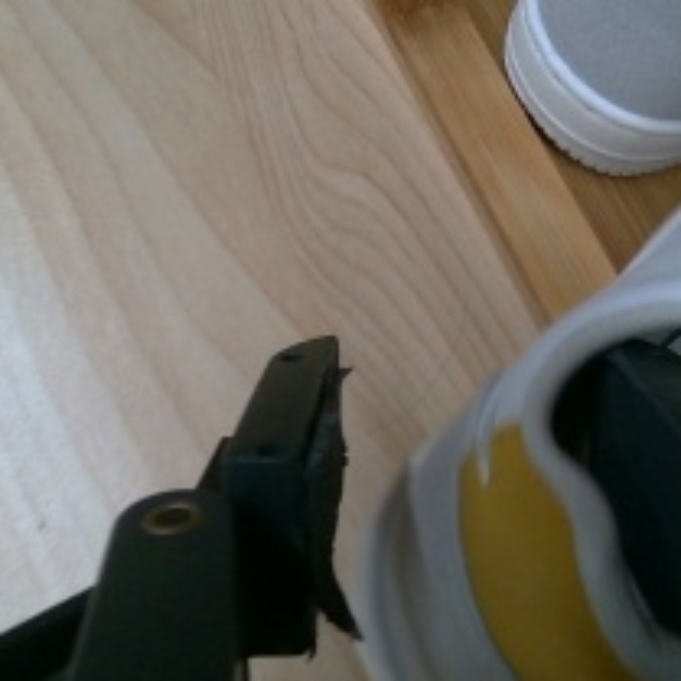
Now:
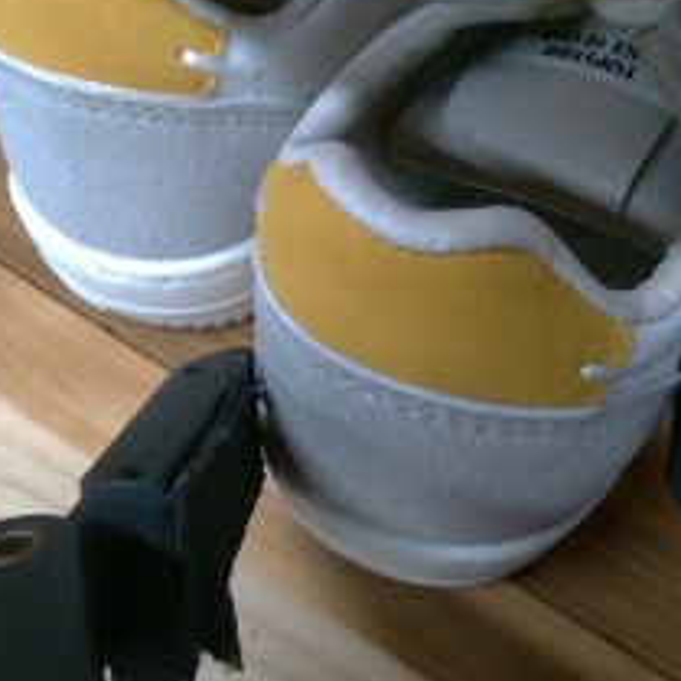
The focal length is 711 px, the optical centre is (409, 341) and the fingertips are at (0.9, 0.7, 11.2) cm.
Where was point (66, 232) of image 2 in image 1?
[553, 35]
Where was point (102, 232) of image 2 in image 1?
[581, 51]
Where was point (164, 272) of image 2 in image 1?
[595, 104]
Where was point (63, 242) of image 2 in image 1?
[543, 40]
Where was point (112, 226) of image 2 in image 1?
[594, 51]
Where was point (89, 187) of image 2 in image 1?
[606, 17]
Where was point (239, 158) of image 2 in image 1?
out of view
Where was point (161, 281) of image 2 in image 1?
[586, 109]
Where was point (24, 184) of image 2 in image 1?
out of view
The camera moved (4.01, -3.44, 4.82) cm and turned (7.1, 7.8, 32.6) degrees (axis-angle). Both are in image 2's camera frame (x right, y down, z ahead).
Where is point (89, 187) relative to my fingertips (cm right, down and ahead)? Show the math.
Match in image 1: (606, 17)
Lens distortion: small
Corrected for the turn = (606, 17) rotated by (-7.1, -7.8, -32.6) degrees = (335, 92)
Parallax in x = 335 - 89 = 246 px
Pixels from centre = 335 - 409 = -74 px
Depth = (focal length * move right - pixels from centre * move ahead) / parallax = (711 * 4.01 - (-74) * 4.82) / 246 = (2851.11 - (-356.68)) / 246 = 3207.79 / 246 = 13.0 cm
Right of the camera = (x - centre x) * depth / focal length = (89 - 409) * 13.0 / 711 = -5.9 cm
Down from the camera = (y - centre y) * depth / focal length = (187 - 341) * 13.0 / 711 = -2.8 cm
From the fingertips = (right, down, depth) - fingertips = (-5.9, -2.8, 13.0) - (0.9, 0.7, 11.2) = (-6.8, -3.5, 1.8) cm
Between the fingers? no
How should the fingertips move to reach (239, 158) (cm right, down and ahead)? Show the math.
Match in image 1: out of view, so can't triangulate
Depth by eye ~ 11.8 cm
Right of the camera = (x - centre x) * depth / focal length = (239 - 409) * 11.8 / 711 = -2.8 cm
Down from the camera = (y - centre y) * depth / focal length = (158 - 341) * 11.8 / 711 = -3.0 cm
From the fingertips = (right, down, depth) - fingertips = (-2.8, -3.0, 11.8) - (0.9, 0.7, 11.2) = (-3.7, -3.7, 0.6) cm
Between the fingers? no
